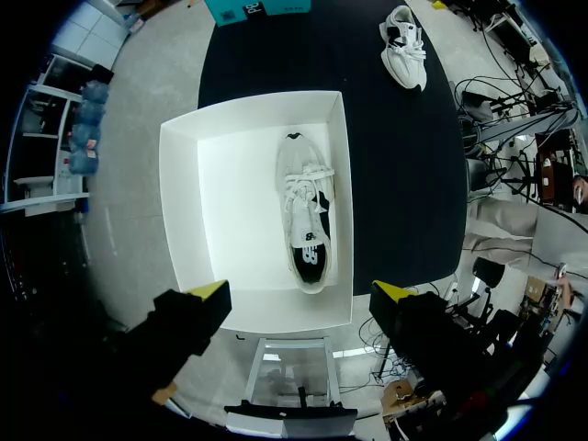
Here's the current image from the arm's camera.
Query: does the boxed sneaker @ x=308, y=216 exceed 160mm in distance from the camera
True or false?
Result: True.
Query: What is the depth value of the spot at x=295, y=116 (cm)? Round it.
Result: Roughly 33cm.
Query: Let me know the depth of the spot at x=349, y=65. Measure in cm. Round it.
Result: Roughly 35cm.
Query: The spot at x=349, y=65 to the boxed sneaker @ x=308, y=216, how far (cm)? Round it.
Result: Roughly 39cm.
